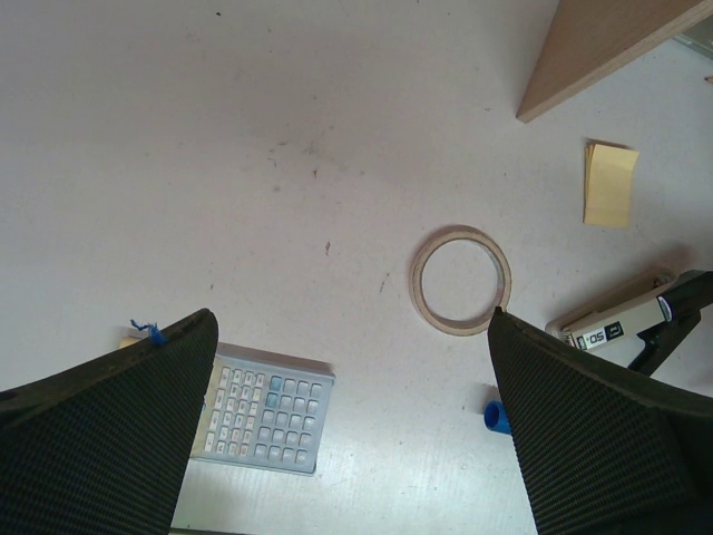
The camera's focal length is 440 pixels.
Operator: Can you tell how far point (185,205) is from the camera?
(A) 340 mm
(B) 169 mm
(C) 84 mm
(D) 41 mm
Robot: A
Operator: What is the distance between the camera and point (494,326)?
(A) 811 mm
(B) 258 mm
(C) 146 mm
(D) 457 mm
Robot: C
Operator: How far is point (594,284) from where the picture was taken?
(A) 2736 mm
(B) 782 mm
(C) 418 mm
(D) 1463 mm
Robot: C
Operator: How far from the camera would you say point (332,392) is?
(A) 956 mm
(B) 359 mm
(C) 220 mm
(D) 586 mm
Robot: B
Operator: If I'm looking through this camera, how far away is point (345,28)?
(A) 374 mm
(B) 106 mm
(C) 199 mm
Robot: A
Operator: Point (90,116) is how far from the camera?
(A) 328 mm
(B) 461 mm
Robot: A
